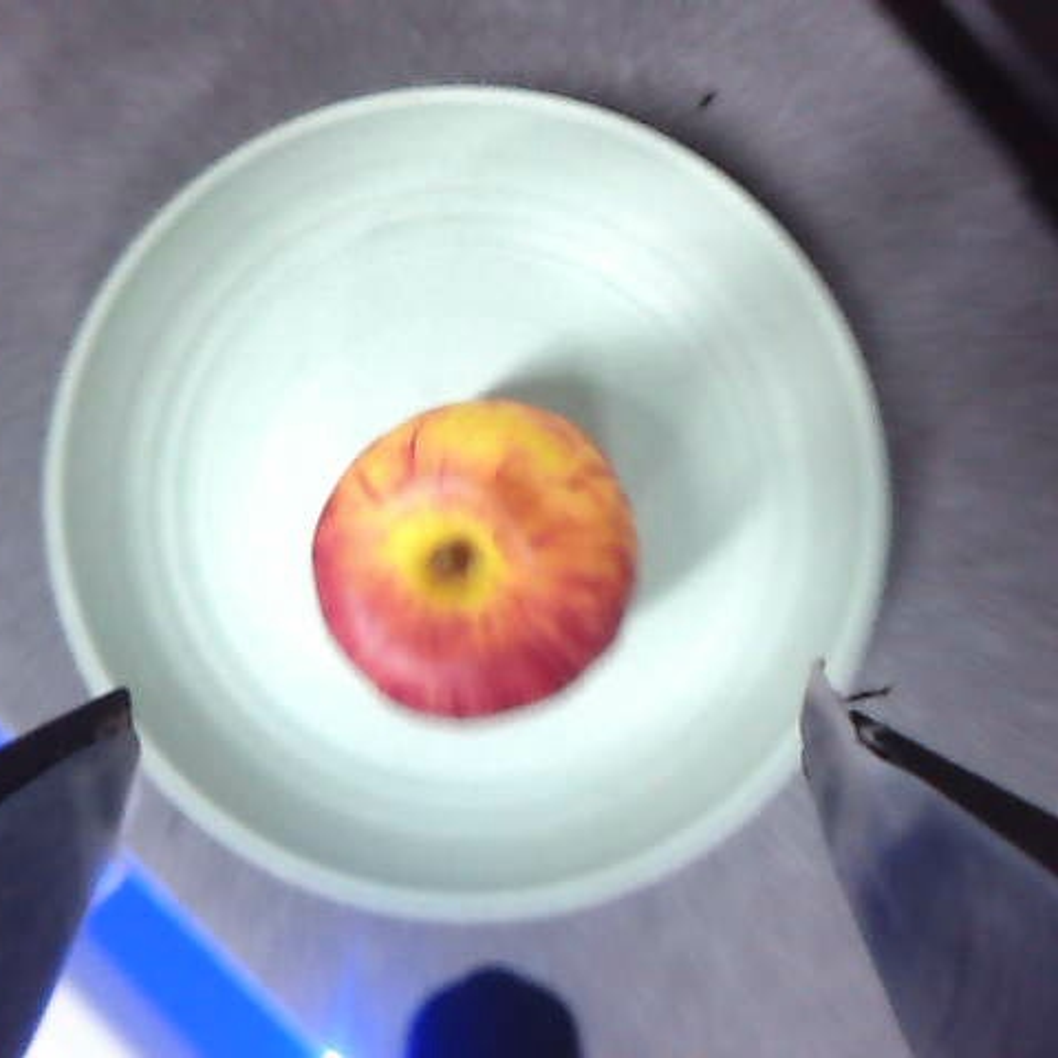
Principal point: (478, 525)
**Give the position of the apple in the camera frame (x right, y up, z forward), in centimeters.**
(0.0, -0.3, 19.5)

